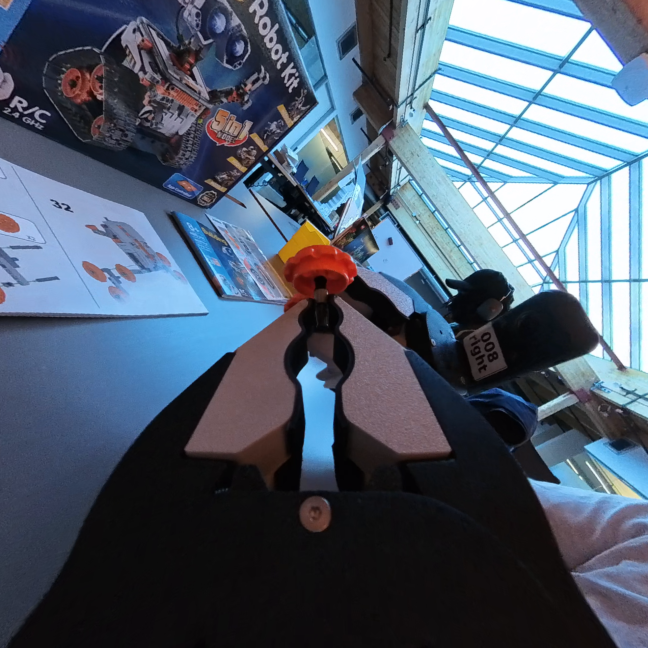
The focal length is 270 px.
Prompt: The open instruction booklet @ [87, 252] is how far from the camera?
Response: About 7 inches

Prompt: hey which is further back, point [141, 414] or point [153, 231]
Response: Point [153, 231]

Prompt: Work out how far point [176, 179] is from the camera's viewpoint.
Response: About 13 inches

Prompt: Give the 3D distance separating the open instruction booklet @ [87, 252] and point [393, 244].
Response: About 160 inches

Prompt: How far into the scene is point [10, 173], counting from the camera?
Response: About 7 inches

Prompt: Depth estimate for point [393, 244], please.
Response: About 154 inches

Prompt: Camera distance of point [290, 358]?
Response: About 4 inches

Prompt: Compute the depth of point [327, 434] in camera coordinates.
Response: About 12 inches

